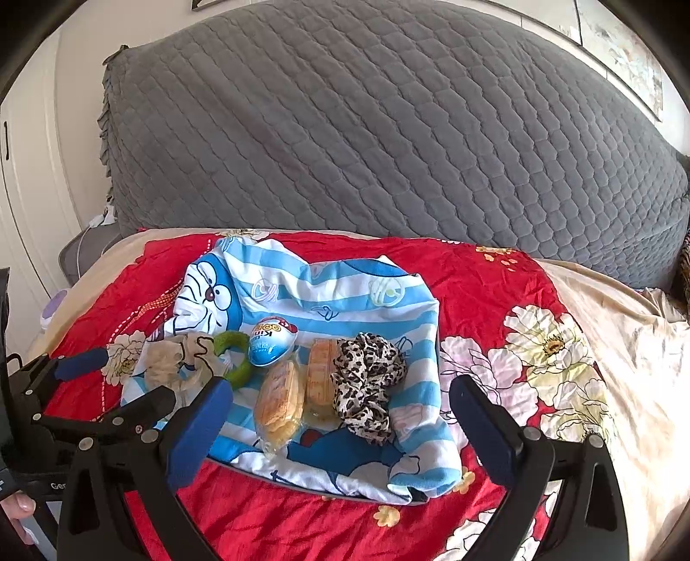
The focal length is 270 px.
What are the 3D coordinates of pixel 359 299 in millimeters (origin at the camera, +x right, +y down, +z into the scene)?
(18, -2, 288)

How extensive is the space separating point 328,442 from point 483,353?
0.647 feet

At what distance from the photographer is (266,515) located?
0.540ft

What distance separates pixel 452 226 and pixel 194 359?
0.510 metres

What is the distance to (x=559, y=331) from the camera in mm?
271

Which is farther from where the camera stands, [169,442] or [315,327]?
[315,327]

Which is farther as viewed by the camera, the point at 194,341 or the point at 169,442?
the point at 194,341

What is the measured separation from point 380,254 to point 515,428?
36.9 centimetres

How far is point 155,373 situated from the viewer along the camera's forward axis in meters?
0.200

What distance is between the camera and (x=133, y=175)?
0.477 meters

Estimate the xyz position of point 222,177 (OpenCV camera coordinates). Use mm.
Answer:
(-262, -271, 490)

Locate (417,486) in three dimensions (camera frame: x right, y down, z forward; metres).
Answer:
(0.049, 0.121, 0.137)

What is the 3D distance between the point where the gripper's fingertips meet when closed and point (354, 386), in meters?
0.079

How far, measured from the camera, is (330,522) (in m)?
0.163

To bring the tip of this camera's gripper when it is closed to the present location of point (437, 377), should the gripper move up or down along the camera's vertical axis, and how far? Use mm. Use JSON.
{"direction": "down", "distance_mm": 29}

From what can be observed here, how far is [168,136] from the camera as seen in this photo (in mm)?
427

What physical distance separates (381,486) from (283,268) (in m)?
0.250

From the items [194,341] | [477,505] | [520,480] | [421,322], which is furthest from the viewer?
[421,322]

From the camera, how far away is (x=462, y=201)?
47.1 cm

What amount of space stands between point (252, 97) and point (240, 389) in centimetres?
52.3

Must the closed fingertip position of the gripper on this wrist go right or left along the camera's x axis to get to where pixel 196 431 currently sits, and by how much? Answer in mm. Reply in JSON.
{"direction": "left", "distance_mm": 52}

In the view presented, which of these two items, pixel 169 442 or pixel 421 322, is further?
pixel 421 322

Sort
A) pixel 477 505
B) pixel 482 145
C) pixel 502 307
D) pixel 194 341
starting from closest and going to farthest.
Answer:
pixel 477 505
pixel 194 341
pixel 502 307
pixel 482 145

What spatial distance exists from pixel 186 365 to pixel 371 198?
0.435 meters

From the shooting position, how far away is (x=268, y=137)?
438 millimetres

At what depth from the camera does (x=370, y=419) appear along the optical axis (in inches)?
7.46

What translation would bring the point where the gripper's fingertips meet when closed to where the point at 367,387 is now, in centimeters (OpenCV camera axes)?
(2.0, 3.8, 9.2)
